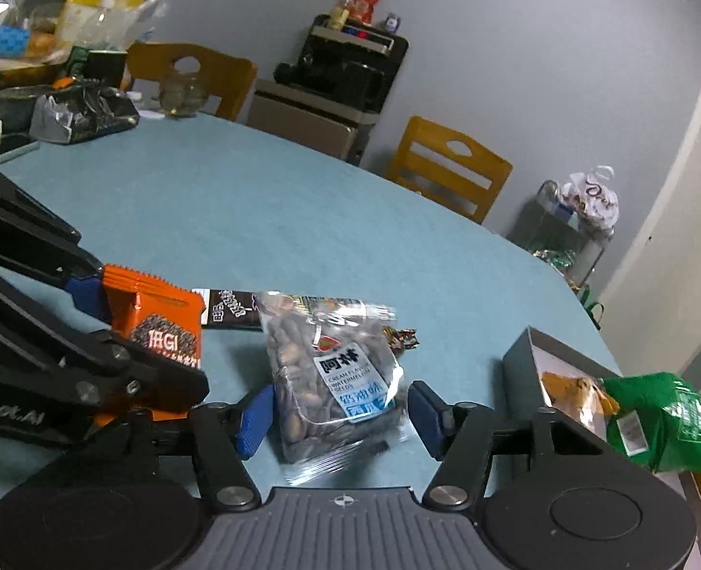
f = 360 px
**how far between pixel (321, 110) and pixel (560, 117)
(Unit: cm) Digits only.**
96.4

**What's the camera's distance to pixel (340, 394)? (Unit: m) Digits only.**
0.141

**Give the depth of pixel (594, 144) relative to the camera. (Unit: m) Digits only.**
1.182

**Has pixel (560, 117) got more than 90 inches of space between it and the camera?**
nope

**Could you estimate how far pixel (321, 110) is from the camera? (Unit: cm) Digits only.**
112.2

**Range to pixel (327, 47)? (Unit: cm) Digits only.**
121.1

